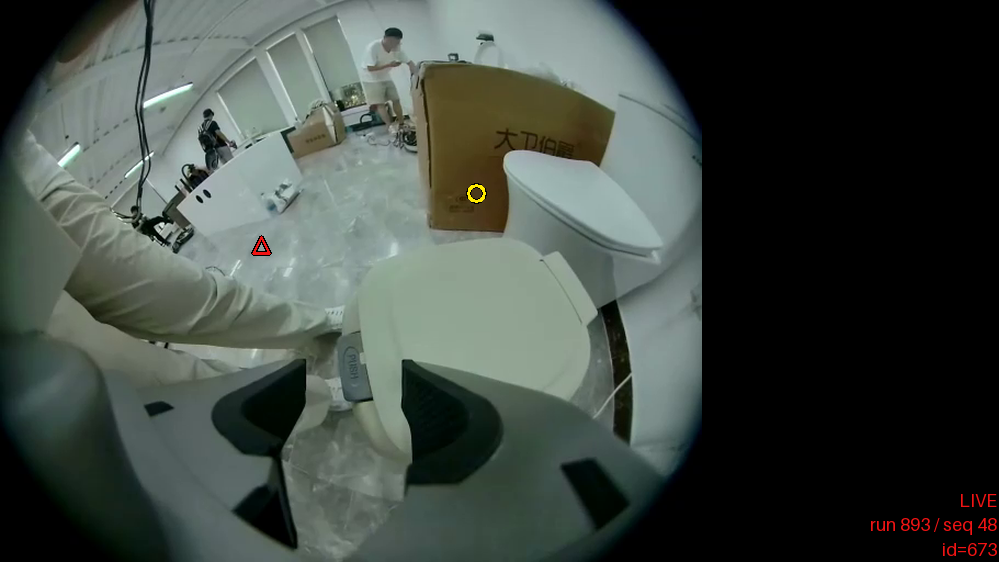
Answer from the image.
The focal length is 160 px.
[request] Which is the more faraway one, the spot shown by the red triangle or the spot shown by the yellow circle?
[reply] the spot shown by the red triangle
